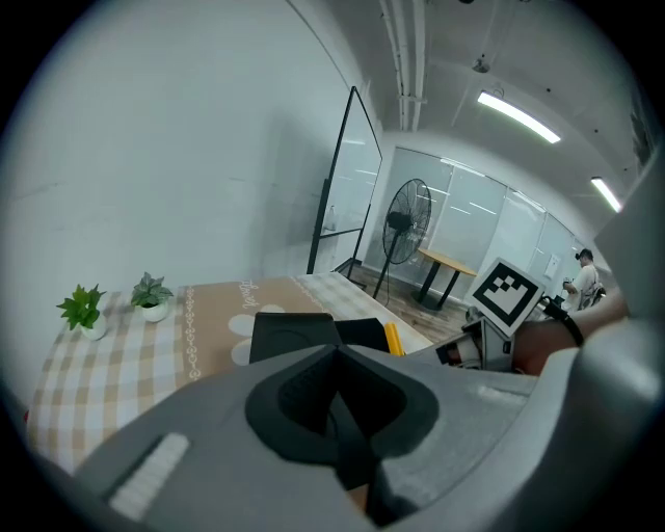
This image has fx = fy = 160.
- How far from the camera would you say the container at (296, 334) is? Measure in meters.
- 0.225 m
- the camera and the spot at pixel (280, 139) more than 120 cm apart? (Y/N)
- N
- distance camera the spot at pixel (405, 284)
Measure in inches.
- 102.7 in
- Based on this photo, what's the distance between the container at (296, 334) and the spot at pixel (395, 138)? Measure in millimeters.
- 3170 mm
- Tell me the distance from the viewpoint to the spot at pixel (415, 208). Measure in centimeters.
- 169.8 cm
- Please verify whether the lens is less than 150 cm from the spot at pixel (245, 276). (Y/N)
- Y
